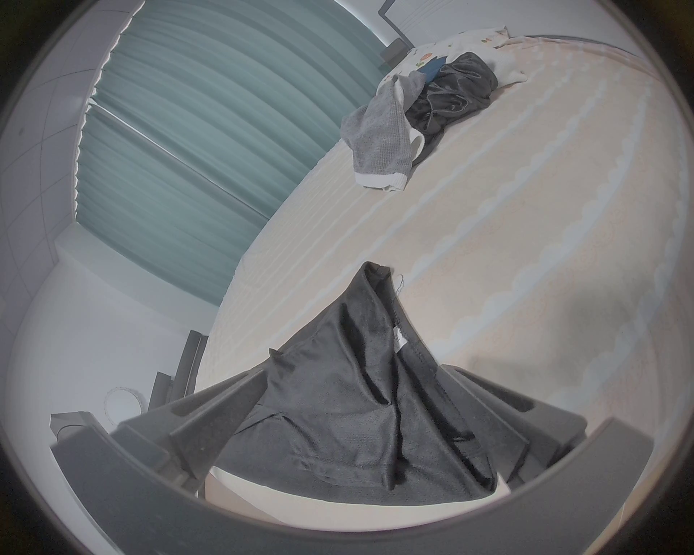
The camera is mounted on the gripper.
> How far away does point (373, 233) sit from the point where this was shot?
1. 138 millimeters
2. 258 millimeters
2.
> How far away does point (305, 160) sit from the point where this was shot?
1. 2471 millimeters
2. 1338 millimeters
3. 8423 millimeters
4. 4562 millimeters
2.
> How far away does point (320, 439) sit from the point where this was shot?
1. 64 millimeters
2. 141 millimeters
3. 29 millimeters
2.
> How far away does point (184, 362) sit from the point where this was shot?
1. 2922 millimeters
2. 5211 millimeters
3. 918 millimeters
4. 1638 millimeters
4.
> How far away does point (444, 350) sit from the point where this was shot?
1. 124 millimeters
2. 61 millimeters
1.
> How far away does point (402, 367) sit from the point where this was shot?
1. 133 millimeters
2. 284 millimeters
1.
